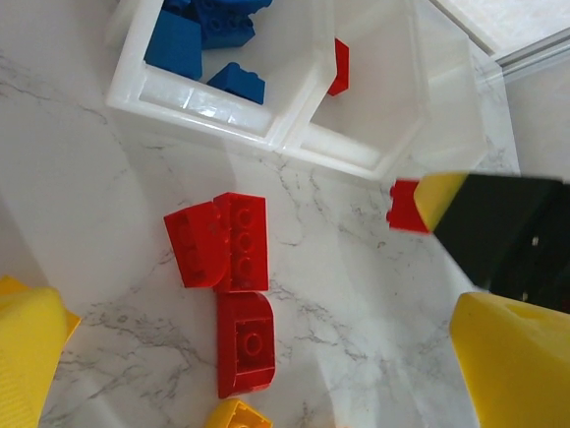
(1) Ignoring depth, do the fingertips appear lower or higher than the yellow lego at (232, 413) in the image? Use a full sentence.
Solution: In the image, the fingertips appear higher than the yellow lego at (232, 413).
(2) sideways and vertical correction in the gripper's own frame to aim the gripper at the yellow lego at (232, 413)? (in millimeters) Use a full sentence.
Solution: The sideways and vertical offset from the gripper's axis to the yellow lego at (232, 413) is 15 millimeters to the left and 147 millimeters down.
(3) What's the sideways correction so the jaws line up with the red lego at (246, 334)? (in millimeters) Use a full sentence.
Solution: Taken left-right from the claw, the red lego at (246, 334) is located 8 millimeters to the left.
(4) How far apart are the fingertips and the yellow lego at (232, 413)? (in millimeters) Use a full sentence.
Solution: The distance separating the yellow lego at (232, 413) from the fingertips is 159 millimeters.
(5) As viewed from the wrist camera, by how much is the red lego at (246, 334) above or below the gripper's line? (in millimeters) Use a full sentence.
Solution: In the gripper's frame, the red lego at (246, 334) sits relative to its pointing line, up or down, at 122 millimeters down.
